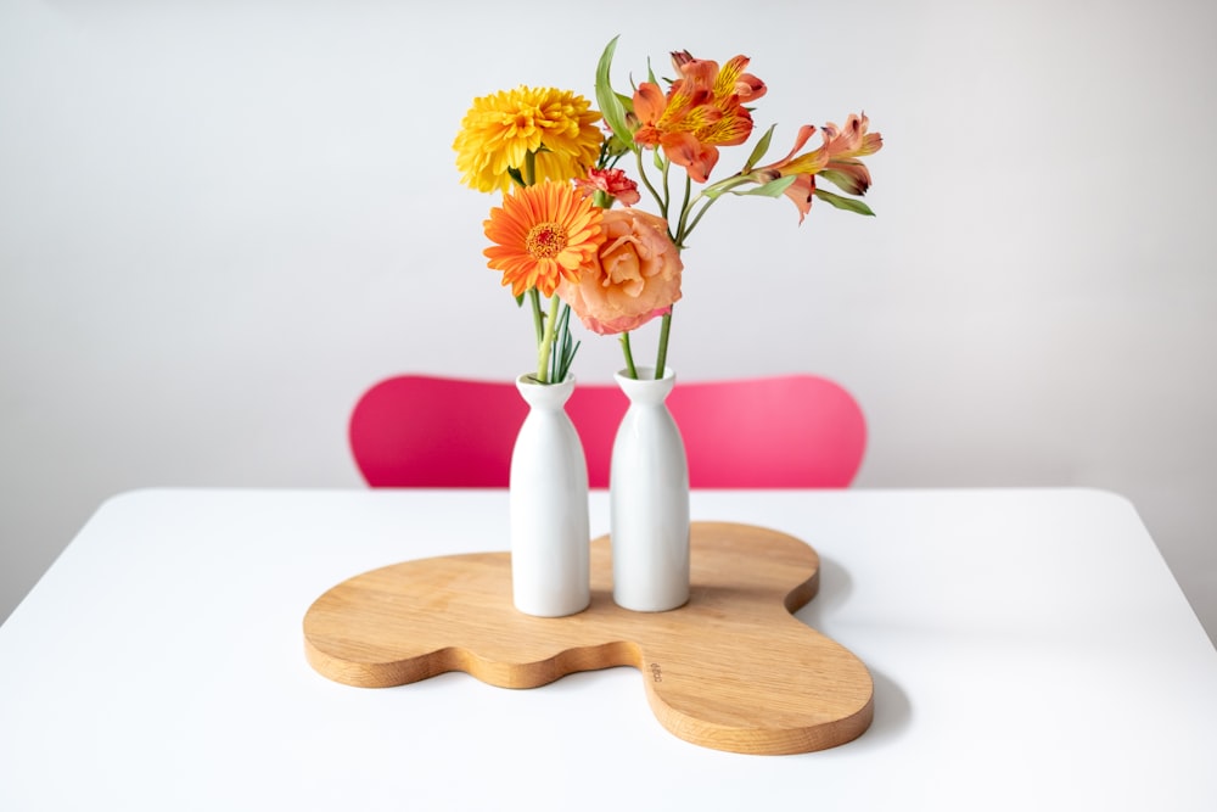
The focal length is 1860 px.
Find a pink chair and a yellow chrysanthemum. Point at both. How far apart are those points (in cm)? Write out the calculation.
Pink chair: at (704, 419), depth ≈ 176.9 cm
Yellow chrysanthemum: at (526, 134), depth ≈ 116.7 cm
Difference across the image ≈ 23.2 cm
Depth difference = 176.9 - 116.7 = 60.2 cm
Straight-line distance = √(difference across the image² + depth difference²) = √(23.2² + 60.2²) = 64.5 cm
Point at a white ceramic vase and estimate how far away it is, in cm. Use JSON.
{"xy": [549, 507], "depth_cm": 124.2}
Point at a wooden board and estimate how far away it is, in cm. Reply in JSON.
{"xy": [674, 654], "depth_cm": 120.4}
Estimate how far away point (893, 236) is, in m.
2.03
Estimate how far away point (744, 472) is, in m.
1.77
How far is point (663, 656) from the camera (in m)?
1.20
